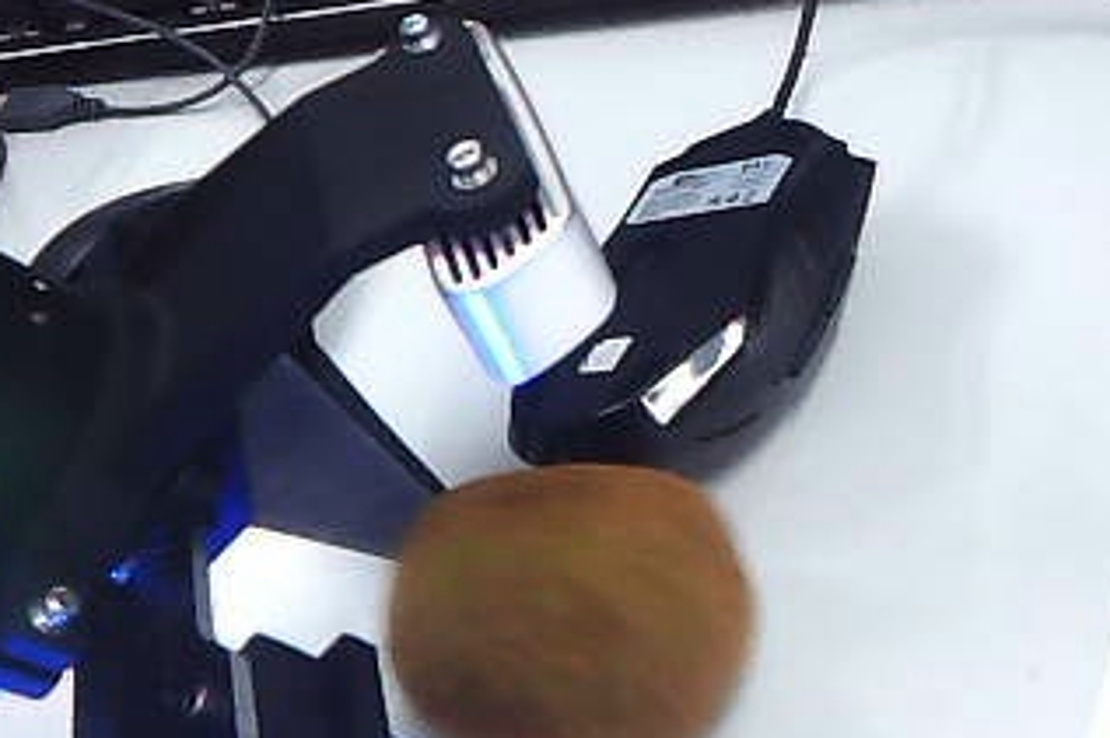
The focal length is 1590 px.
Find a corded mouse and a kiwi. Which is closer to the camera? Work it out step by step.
Corded mouse: at (733, 257), depth ~ 35.1 cm
Kiwi: at (569, 624), depth ~ 28.6 cm
Comparison: 28.6 < 35.1
Closer to the camera: kiwi
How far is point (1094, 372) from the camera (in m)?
0.372
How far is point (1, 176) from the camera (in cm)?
51.3
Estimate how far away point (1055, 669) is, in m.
0.313
